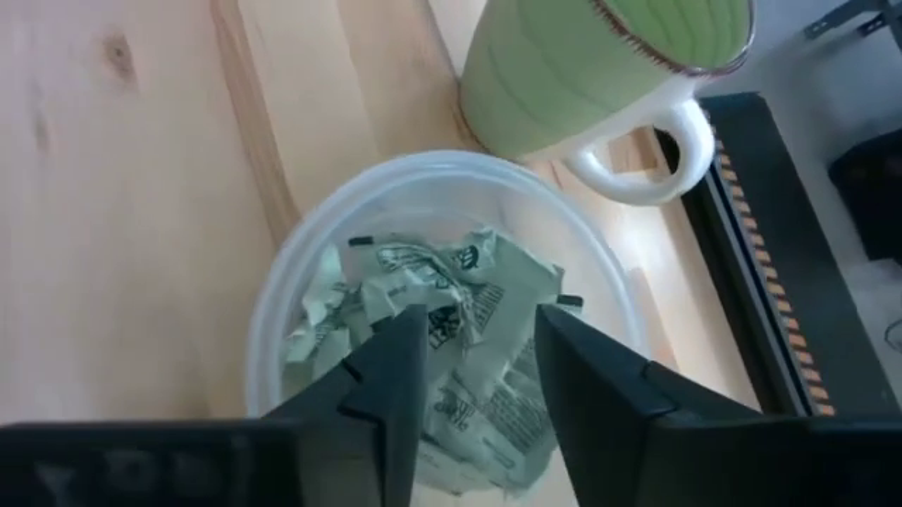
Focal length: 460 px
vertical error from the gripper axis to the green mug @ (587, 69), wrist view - 59 mm up
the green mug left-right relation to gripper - right
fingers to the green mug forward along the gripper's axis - 67 mm
